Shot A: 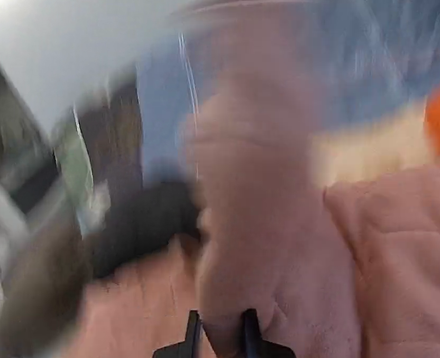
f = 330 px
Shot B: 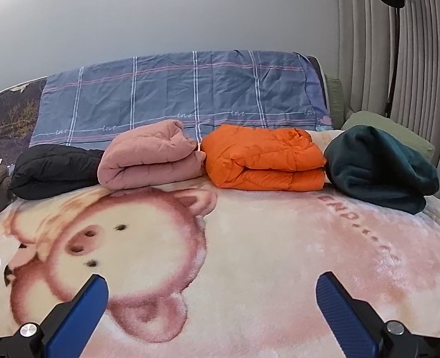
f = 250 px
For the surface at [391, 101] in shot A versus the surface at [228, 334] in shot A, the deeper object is the surface at [391, 101] in shot A.
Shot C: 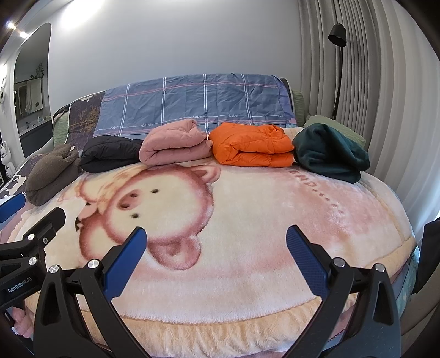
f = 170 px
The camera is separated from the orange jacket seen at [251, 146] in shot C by 45.4 centimetres.
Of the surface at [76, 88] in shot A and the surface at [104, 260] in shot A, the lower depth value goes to the surface at [104, 260] in shot A.
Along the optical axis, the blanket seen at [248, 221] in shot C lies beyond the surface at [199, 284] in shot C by 10.1 centimetres.
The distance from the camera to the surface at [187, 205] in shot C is 35.6 centimetres.
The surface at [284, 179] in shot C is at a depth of 41.4 centimetres.
